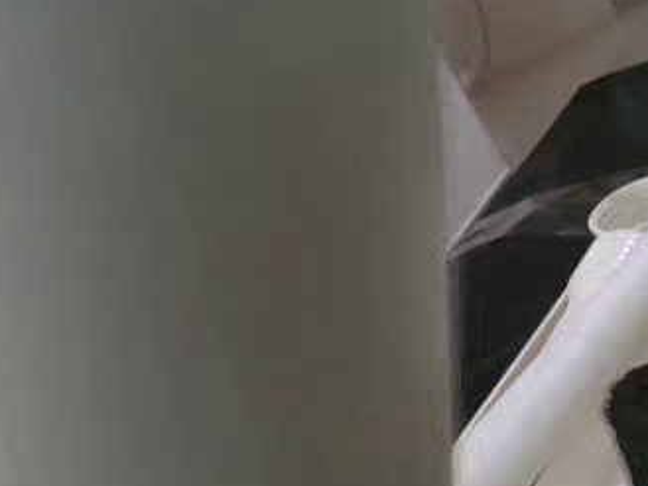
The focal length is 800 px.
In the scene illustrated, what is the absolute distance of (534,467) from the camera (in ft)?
0.930

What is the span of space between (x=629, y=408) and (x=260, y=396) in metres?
0.058

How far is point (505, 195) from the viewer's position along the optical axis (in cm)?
64.9

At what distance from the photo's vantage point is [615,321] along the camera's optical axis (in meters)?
0.323

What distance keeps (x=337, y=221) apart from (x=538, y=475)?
0.857ft

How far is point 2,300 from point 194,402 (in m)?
0.013

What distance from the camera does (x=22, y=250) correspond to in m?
0.045

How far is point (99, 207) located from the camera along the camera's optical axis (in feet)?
0.147

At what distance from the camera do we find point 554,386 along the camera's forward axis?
30.8 centimetres

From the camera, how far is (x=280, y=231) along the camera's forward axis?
0.047 metres

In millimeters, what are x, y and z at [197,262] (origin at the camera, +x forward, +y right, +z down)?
(46, -7, 1)

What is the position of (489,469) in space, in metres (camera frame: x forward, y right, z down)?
(0.286, 0.061, 0.084)

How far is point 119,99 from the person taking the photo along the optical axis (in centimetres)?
4.4

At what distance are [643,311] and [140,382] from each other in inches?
12.20

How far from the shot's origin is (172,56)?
4.4 centimetres

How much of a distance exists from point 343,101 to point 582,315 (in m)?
0.312

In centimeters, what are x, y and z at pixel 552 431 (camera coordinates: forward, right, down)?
(29.2, 8.5, 7.1)
